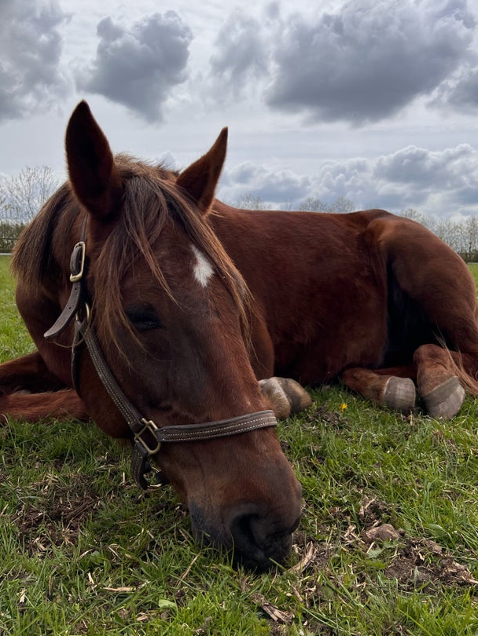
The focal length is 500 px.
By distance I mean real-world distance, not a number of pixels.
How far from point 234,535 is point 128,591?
46 cm

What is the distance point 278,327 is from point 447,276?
1.68 meters

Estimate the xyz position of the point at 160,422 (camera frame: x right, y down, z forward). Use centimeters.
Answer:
(-34, 45, 220)

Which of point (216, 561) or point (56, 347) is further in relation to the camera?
point (56, 347)

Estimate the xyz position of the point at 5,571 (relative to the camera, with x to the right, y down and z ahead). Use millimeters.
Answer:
(-971, 1051, 2093)

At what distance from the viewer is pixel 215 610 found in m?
1.81

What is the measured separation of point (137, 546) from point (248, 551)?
21.2 inches

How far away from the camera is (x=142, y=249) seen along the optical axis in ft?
7.26

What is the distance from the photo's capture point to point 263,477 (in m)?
1.93

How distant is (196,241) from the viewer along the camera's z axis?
2.36 meters

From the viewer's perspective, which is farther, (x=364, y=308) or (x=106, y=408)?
(x=364, y=308)

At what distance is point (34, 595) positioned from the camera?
1.93m

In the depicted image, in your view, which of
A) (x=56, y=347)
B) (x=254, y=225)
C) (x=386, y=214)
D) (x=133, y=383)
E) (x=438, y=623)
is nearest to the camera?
(x=438, y=623)

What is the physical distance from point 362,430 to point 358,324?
1.32 metres

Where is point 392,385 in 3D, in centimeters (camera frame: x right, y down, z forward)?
(120, 53, 395)

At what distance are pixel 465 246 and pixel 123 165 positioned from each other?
56299mm

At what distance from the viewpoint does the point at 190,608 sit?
1.83m

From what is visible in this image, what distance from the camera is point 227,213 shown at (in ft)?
14.4

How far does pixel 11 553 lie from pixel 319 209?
41.3 m

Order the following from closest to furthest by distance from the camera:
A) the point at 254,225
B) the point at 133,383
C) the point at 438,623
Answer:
the point at 438,623 < the point at 133,383 < the point at 254,225

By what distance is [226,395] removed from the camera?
6.81 feet

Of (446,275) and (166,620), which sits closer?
(166,620)

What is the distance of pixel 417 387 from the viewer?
4.13m
